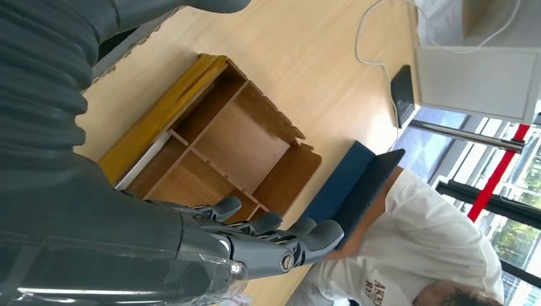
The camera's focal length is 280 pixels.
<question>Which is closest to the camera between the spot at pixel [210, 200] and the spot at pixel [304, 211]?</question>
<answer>the spot at pixel [210, 200]</answer>
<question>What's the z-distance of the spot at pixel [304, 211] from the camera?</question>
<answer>60.3 cm</answer>
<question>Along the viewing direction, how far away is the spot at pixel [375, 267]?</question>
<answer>71.0 cm</answer>
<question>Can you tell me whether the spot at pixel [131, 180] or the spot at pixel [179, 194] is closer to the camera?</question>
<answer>the spot at pixel [131, 180]</answer>
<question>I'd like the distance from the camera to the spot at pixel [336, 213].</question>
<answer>60.1 cm</answer>
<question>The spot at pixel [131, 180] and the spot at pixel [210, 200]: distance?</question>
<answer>10.4 cm</answer>
